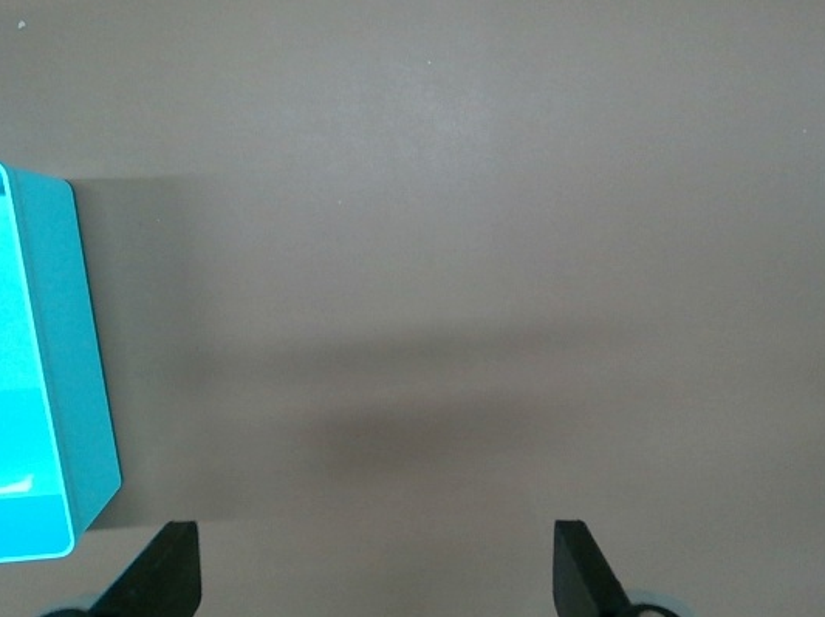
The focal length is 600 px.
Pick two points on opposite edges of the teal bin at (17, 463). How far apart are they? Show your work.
Actual size ≈ 32.0 cm
Opposite edges: (18, 170), (18, 560)
Size in pixels = 560 - 170 = 390 px
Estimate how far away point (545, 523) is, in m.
0.593
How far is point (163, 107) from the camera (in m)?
0.530
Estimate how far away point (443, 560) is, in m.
0.600
